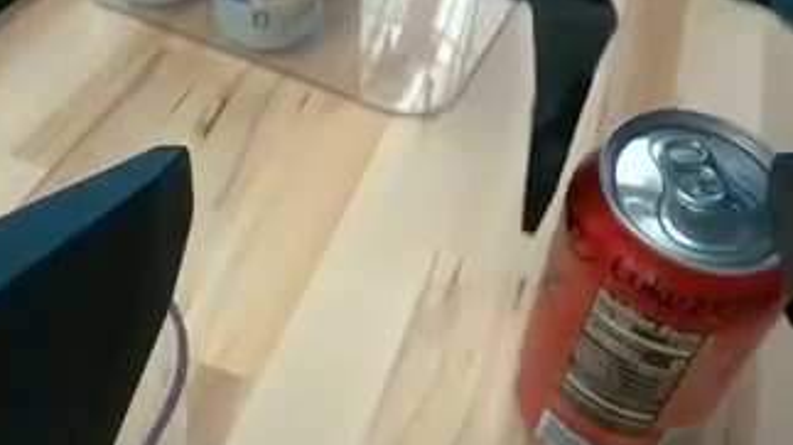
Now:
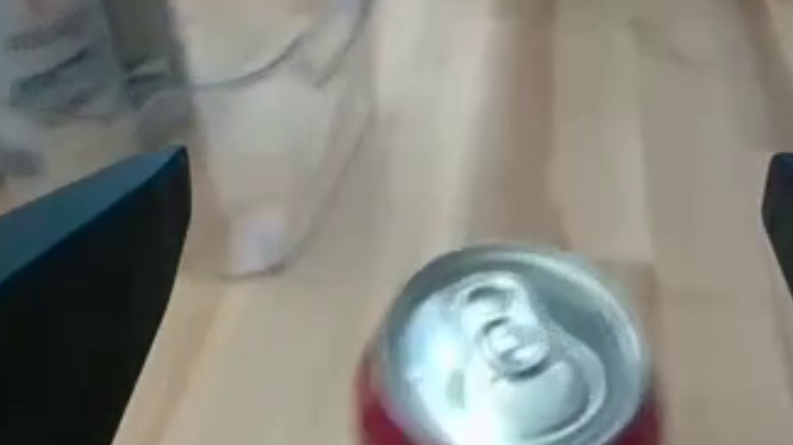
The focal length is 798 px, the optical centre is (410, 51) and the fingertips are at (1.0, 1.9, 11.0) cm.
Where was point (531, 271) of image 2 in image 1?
[711, 135]
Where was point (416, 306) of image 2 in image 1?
[624, 145]
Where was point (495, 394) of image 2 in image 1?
[686, 213]
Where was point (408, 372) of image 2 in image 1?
[620, 189]
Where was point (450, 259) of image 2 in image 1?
[650, 116]
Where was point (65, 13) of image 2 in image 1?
out of view
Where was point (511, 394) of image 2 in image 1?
[697, 215]
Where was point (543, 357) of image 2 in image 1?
[722, 195]
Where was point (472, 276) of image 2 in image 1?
[666, 131]
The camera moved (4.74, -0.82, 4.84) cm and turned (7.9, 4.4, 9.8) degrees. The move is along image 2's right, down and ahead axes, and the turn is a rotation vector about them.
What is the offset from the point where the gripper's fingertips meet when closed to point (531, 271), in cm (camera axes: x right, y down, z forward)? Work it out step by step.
In image 1: (711, 135)
Lens distortion: small
With the camera's turn undone = (711, 135) rotated by (-7.9, -4.4, -9.8) degrees = (667, 197)
Shift in x = 667 − 531 = 136 px
Pixels from centre = 667 − 410 = 257 px
Depth = (focal length × move right − pixels from centre × move ahead) / shift = (798 × 4.74 − 257 × 4.84) / 136 = (3782.52 − 1243.88) / 136 = 2538.64 / 136 = 18.7 cm
Right of the camera = (x − centre x) × depth / focal length = (531 − 410) × 18.7 / 798 = 2.8 cm
Down from the camera = (y − centre y) × depth / focal length = (271 − 51) × 18.7 / 798 = 5.2 cm
Offset = (right, down, depth) − fingertips = (2.8, 5.2, 18.7) − (1.0, 1.9, 11.0) = (1.8, 3.3, 7.7) cm
Between the fingers? no
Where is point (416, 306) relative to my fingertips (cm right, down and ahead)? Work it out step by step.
In image 1: (624, 145)
Lens distortion: small
With the camera's turn undone = (624, 145) rotated by (-7.9, -4.4, -9.8) degrees = (586, 223)
Shift in x = 586 − 416 = 170 px
Pixels from centre = 586 − 410 = 176 px
Depth = (focal length × move right − pixels from centre × move ahead) / shift = (798 × 4.74 − 176 × 4.84) / 170 = (3782.52 − 851.84) / 170 = 2930.68 / 170 = 17.2 cm
Right of the camera = (x − centre x) × depth / focal length = (416 − 410) × 17.2 / 798 = 0.1 cm
Down from the camera = (y − centre y) × depth / focal length = (306 − 51) × 17.2 / 798 = 5.5 cm
Offset = (right, down, depth) − fingertips = (0.1, 5.5, 17.2) − (1.0, 1.9, 11.0) = (-0.9, 3.6, 6.2) cm
Between the fingers? no
